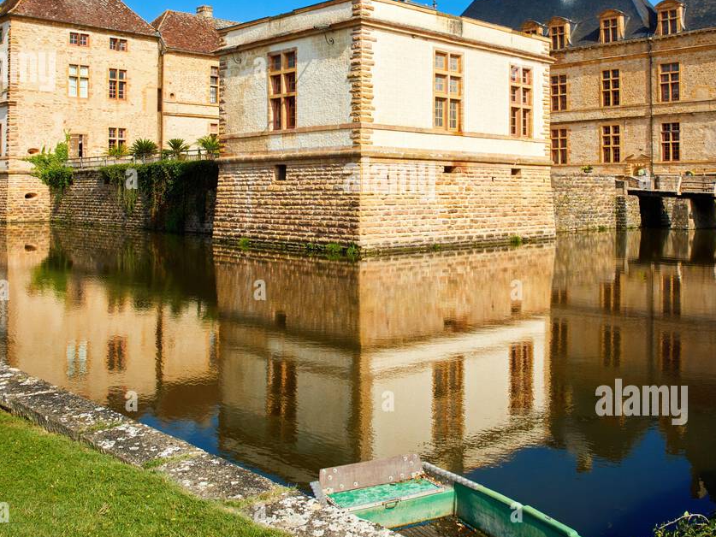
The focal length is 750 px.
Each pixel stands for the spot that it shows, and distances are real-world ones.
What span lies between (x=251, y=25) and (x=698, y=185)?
20.9 m

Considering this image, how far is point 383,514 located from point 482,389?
11.5ft

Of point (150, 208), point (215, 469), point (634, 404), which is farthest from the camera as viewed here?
point (150, 208)

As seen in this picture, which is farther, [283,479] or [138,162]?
[138,162]

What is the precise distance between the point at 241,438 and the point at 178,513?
2.27 m

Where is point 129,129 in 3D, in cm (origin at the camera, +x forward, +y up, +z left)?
(3874, 720, 1177)

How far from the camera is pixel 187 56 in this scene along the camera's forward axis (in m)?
40.1

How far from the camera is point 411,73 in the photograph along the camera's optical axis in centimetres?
2073

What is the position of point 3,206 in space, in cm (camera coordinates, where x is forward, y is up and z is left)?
(3625, 299, 1685)

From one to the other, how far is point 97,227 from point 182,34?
13.5 meters

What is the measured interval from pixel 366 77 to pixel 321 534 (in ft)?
54.9

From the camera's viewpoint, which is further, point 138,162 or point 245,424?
point 138,162

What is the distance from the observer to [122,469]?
5081mm

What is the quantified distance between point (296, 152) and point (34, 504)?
17.6 m

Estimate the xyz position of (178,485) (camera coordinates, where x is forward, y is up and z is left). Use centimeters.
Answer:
(488, -137, 113)

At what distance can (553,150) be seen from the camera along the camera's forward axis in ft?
127

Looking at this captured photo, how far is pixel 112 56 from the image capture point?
37.4m

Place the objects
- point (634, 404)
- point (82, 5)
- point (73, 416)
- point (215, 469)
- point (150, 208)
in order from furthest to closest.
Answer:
point (82, 5), point (150, 208), point (634, 404), point (73, 416), point (215, 469)

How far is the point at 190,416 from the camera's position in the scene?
7.26 m

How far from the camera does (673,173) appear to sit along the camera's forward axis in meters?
34.0

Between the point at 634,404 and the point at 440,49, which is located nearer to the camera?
the point at 634,404

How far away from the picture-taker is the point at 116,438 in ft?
19.0

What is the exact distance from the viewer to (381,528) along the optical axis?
13.7ft
